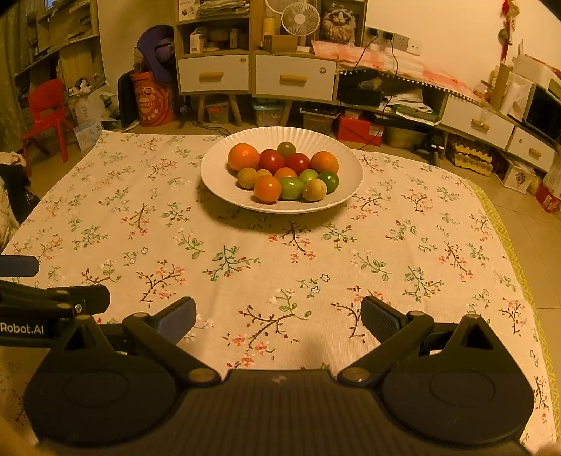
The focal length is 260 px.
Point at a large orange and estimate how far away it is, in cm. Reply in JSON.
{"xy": [243, 157], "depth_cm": 31.1}
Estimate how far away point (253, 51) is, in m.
0.940
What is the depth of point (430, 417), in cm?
3.7
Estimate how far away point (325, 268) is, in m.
0.256
